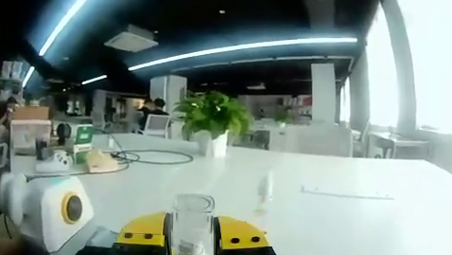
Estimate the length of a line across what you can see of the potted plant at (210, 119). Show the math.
Physical size ≈ 25.9 cm
Edges: (193, 137), (232, 99)
Size in the image = √((232 − 193)² + (137 − 99)²) = 54 px
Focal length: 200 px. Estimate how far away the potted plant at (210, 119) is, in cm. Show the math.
Depth = focal length × physical size / size in the image = 200 × 25.9 / 54 = 95.9 cm
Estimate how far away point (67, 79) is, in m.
4.880
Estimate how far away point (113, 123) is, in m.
5.063
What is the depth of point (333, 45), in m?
3.443
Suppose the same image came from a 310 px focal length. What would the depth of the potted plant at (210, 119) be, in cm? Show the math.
Depth = focal length × physical size / size in the image = 310 × 25.9 / 54 = 148.7 cm
